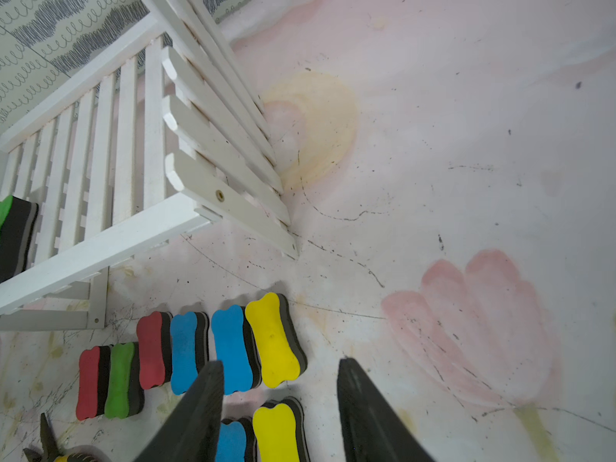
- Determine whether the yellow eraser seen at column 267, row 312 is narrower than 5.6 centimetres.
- Yes
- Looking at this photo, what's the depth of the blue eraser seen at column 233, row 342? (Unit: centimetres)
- The camera sees the blue eraser seen at column 233, row 342 at a depth of 25 centimetres.
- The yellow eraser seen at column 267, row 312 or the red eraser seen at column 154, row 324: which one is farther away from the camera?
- Depth comparison of the yellow eraser seen at column 267, row 312 and the red eraser seen at column 154, row 324: the farther is the red eraser.
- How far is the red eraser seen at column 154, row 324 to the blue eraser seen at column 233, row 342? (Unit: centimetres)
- The straight-line distance between the red eraser seen at column 154, row 324 and the blue eraser seen at column 233, row 342 is 11 centimetres.
